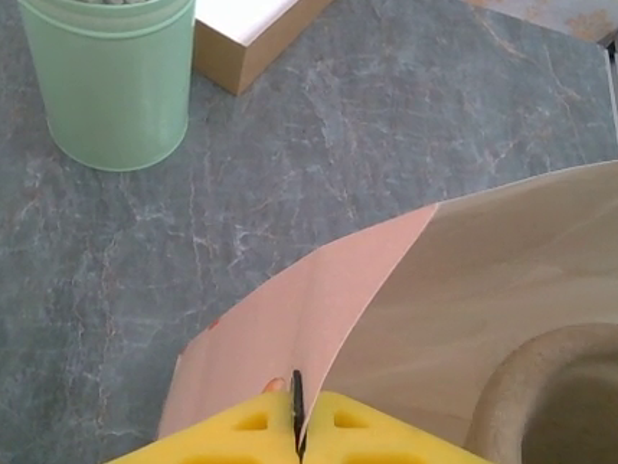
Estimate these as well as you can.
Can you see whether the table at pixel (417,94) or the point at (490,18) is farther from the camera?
the point at (490,18)
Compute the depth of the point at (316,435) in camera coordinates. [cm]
7.5 centimetres
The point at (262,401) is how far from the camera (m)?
0.086 metres
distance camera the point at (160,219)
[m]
0.408 metres
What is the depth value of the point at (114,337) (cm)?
36.2 centimetres
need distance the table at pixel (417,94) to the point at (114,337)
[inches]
13.4 inches
